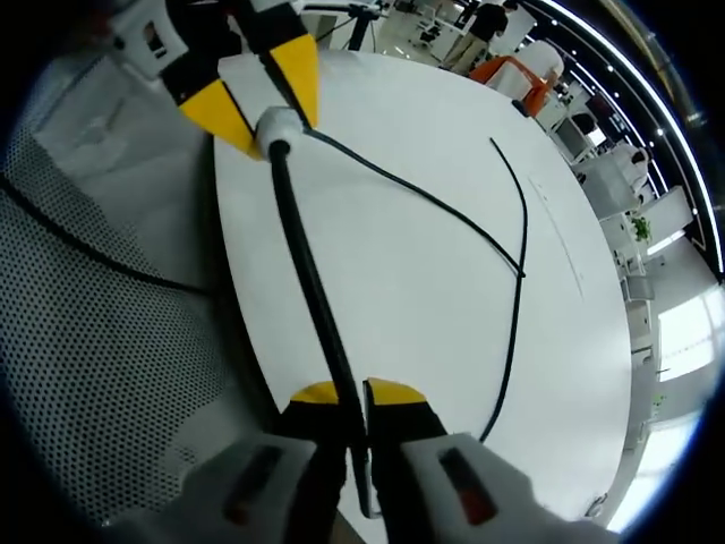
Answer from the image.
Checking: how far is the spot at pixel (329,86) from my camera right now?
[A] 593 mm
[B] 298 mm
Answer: B
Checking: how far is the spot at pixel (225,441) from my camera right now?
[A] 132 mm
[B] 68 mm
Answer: A
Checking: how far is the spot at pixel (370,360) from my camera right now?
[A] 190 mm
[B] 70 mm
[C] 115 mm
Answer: A
